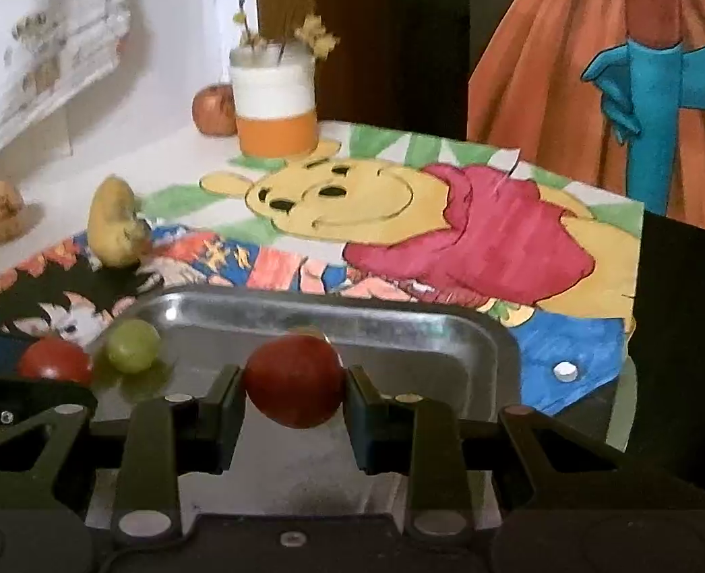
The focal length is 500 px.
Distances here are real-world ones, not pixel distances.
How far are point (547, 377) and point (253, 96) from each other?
354 millimetres

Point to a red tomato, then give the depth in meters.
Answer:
[293, 381], 0.128 meters

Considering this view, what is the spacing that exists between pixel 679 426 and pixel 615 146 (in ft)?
1.592

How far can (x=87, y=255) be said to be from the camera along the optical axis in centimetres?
32.2

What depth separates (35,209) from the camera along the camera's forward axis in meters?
0.387

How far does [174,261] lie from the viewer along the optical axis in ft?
1.032

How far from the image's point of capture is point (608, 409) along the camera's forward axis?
194 millimetres

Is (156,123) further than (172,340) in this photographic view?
Yes

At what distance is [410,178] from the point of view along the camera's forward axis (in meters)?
0.421

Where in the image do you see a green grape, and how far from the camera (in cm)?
(132, 344), 22.4 cm

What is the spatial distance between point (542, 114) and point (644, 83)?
15.1 cm

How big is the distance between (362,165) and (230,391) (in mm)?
361

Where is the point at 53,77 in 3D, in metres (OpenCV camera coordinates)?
(-0.266, -0.188, 0.368)

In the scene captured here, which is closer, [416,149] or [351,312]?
[351,312]

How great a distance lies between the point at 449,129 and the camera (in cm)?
70.0

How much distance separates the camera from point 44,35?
1.110ft

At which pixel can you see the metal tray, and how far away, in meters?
(457,332), 0.232 meters

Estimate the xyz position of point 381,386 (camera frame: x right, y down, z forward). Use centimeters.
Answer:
(1.3, 4.3, 21.7)

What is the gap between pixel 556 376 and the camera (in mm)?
211

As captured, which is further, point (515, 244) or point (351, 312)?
point (515, 244)

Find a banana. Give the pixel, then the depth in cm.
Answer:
(116, 231), 28.3 cm
